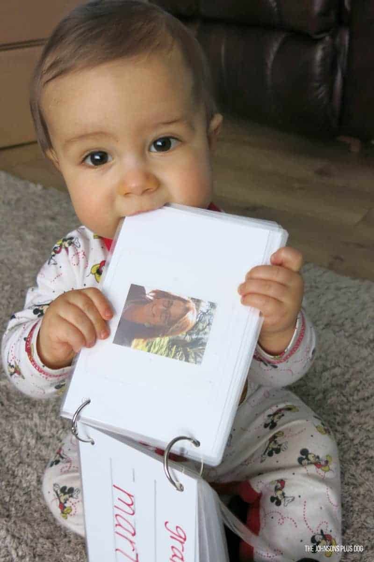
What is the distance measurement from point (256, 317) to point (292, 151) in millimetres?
1278

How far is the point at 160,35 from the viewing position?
573 millimetres

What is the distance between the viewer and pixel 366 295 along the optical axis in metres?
1.03

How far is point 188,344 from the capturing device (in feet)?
1.61

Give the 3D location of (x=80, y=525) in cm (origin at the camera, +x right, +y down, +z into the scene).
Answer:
(-12, 28, 65)

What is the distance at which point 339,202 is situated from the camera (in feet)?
4.57

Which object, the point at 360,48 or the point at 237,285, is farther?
the point at 360,48

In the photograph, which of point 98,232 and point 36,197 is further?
point 36,197

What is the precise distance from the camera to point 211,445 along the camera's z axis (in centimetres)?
46

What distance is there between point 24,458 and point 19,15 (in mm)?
1470

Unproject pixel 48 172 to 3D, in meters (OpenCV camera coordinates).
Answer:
(-0.40, -0.32, 1.67)

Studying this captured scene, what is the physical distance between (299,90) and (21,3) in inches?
35.3

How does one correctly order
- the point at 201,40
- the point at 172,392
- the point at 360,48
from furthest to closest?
the point at 201,40, the point at 360,48, the point at 172,392

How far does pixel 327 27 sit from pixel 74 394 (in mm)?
1243

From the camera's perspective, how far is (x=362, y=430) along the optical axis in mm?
773

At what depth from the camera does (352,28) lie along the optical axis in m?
1.38

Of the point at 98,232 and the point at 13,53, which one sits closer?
the point at 98,232

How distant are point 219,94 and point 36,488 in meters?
1.35

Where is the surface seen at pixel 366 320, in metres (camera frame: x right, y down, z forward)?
(0.30, 0.07, 0.97)

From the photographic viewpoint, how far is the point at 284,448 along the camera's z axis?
0.68 meters

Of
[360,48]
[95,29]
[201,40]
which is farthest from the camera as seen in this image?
[201,40]

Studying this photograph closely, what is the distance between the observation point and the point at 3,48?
177 cm

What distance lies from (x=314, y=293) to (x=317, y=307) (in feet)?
0.15
